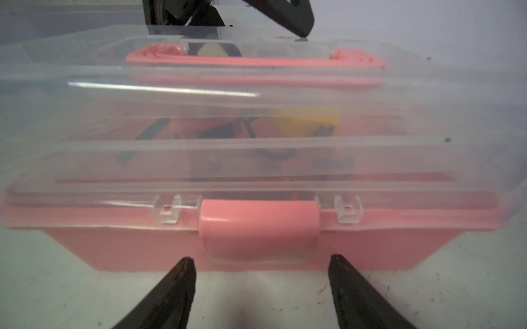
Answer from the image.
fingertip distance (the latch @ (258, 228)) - 1 inch.
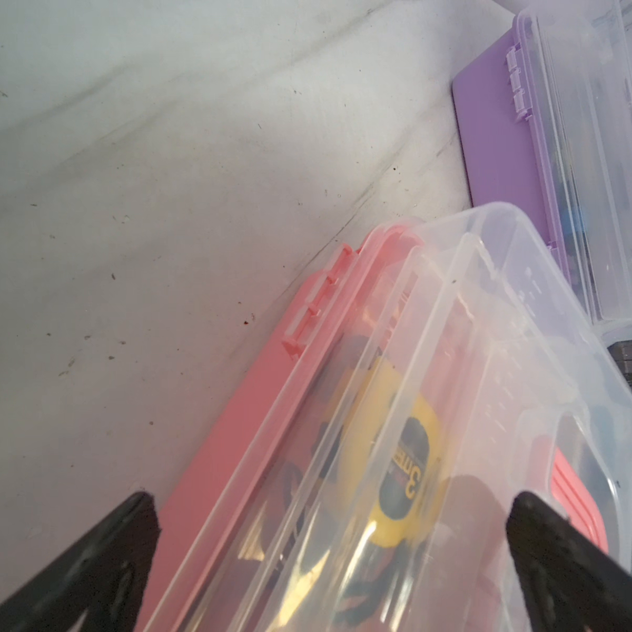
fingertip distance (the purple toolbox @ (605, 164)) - 13 inches.
